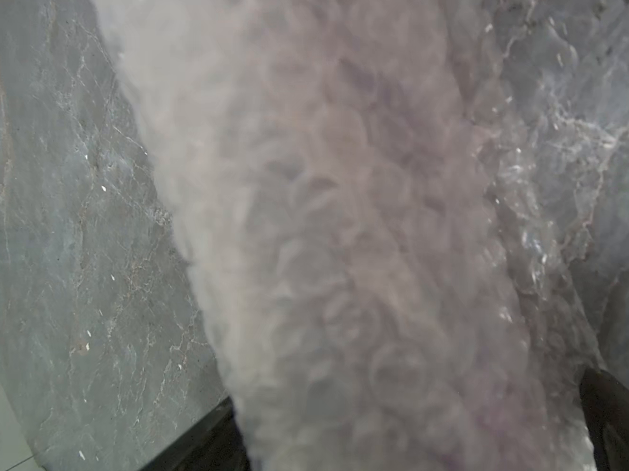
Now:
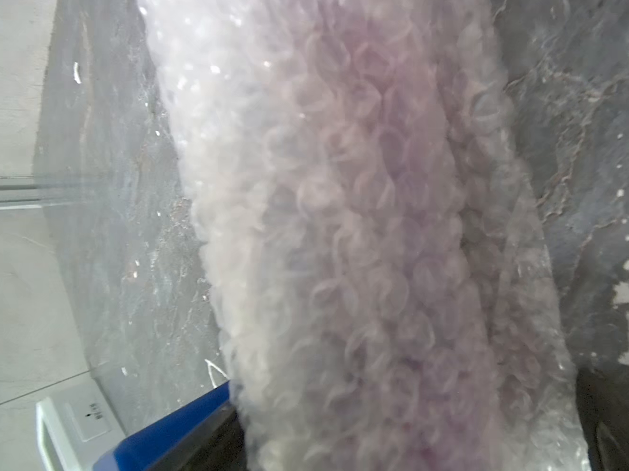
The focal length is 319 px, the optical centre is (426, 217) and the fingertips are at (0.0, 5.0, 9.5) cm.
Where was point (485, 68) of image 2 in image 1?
[494, 115]
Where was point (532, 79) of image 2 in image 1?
[544, 126]
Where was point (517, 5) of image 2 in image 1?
[521, 53]
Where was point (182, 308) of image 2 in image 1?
[153, 380]
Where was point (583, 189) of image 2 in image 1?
[605, 233]
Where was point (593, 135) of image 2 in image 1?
[611, 181]
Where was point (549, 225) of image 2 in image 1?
[573, 270]
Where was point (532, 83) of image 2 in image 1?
[544, 130]
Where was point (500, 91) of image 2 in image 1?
[511, 138]
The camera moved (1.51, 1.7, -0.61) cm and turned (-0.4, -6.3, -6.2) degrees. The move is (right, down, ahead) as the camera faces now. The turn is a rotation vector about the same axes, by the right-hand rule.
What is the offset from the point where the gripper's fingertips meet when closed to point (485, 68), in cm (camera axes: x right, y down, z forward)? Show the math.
Same point in image 1: (494, 115)
Lens distortion: small
Without the rotation = (494, 115) rotated by (0.4, 6.3, 6.2) degrees = (543, 119)
Disparity in x = 543 - 485 = 58 px
Pixels from centre = 543 - 426 = 117 px
Depth = (focal length * move right - pixels from centre * move ahead) / disparity = (319 * 1.51 - 117 * (-0.61)) / 58 = (481.69 - (-71.37)) / 58 = 553.06 / 58 = 9.5 cm
Right of the camera ≈ 1.8 cm
Down from the camera ≈ -4.2 cm
From the fingertips = (right, down, depth) - fingertips = (1.8, -4.2, 9.5) - (0.0, 5.0, 9.5) = (1.8, -9.2, 0.0) cm
Is that point where the fingertips would close? no
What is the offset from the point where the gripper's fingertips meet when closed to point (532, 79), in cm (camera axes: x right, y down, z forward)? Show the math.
Same point in image 1: (544, 126)
Lens distortion: small
Without the rotation = (544, 126) rotated by (0.4, 6.3, 6.2) degrees = (596, 135)
Disparity in x = 596 - 532 = 64 px
Pixels from centre = 596 - 426 = 170 px
Depth = (focal length * move right - pixels from centre * move ahead) / disparity = (319 * 1.51 - 170 * (-0.61)) / 64 = (481.69 - (-103.7)) / 64 = 585.39 / 64 = 9.1 cm
Right of the camera ≈ 3.1 cm
Down from the camera ≈ -3.7 cm
From the fingertips = (right, down, depth) - fingertips = (3.1, -3.7, 9.1) - (0.0, 5.0, 9.5) = (3.1, -8.7, -0.4) cm
Is that point where the fingertips would close? no
